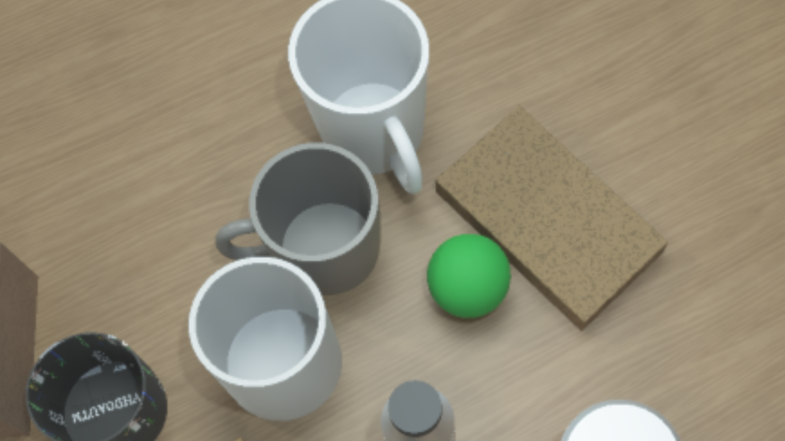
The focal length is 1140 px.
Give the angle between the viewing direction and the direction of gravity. 22 degrees.
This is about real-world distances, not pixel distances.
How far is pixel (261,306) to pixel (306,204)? 3.3 inches.
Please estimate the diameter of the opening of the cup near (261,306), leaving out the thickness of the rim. 2.9 inches.
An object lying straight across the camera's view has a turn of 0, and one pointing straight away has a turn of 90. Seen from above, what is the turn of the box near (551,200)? 47 degrees.
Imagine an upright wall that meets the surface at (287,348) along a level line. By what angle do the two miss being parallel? 90 degrees.
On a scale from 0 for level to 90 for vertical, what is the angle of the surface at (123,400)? 0 degrees.
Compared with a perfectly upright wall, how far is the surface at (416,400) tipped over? 90 degrees.
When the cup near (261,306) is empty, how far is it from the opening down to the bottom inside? 3.7 inches.
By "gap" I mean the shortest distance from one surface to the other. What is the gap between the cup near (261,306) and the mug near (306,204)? 0.3 inches.
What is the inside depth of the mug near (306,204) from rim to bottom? 3.2 inches.
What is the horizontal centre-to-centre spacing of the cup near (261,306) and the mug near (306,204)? 3.5 inches.
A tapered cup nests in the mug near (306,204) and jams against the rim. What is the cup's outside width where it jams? 2.9 inches.
